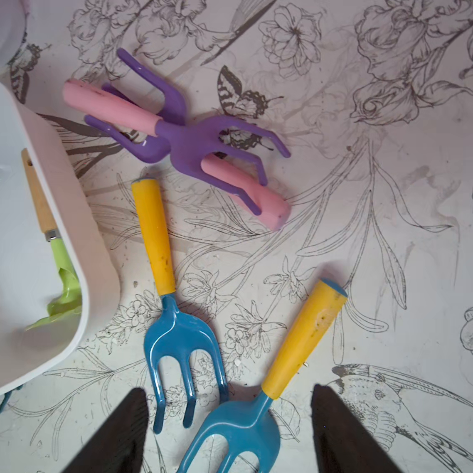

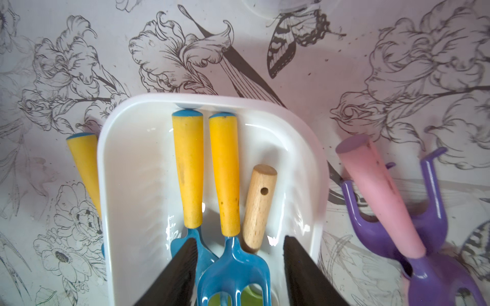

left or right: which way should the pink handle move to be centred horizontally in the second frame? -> left
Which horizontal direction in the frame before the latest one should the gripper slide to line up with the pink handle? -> left
